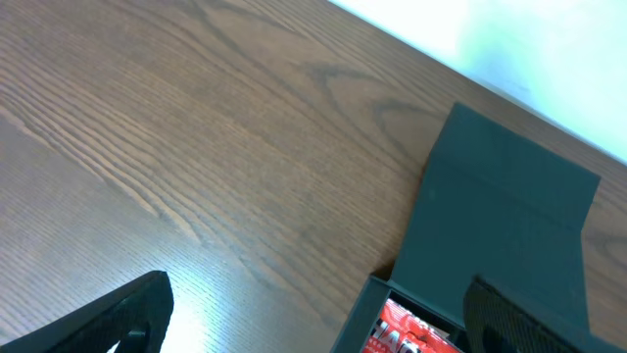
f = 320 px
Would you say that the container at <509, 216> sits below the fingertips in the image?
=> no
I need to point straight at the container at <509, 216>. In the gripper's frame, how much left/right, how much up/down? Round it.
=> 22 centimeters right, 13 centimeters down
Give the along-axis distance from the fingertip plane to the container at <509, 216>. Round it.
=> 24 centimeters
